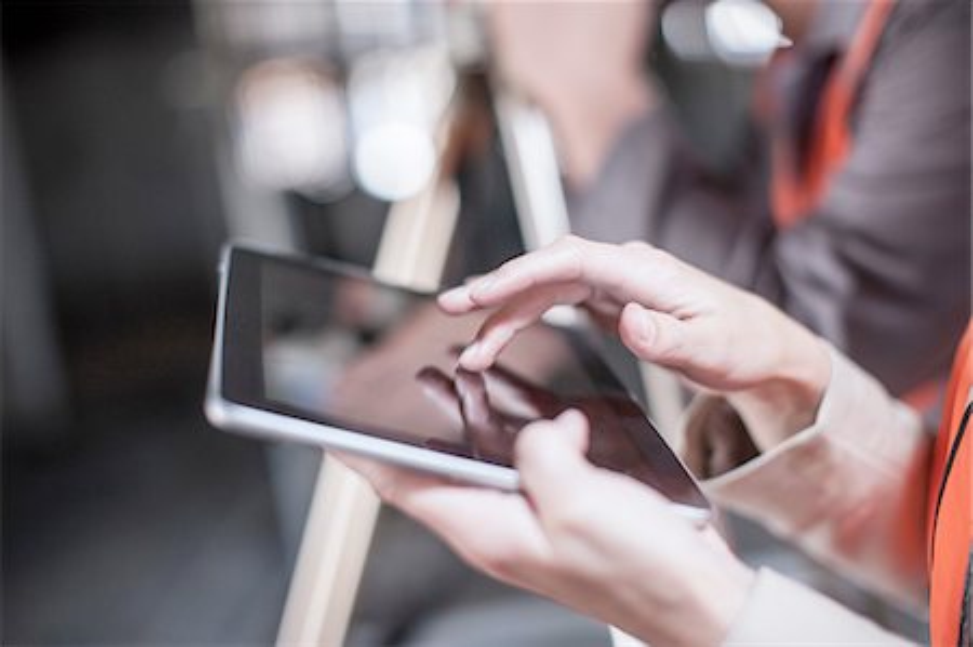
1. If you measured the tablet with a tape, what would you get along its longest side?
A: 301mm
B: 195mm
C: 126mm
B
